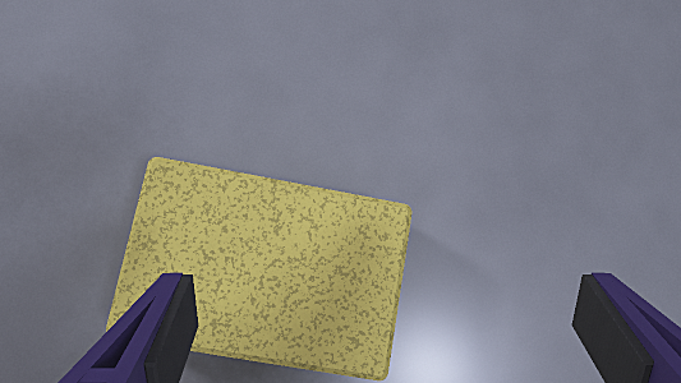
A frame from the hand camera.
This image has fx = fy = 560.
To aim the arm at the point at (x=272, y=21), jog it 38 mm left and 27 mm up.
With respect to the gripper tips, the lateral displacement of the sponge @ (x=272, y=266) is 33 mm left.
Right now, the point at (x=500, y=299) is 145 mm from the gripper tips.
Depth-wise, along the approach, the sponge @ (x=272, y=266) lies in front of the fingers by 78 mm.
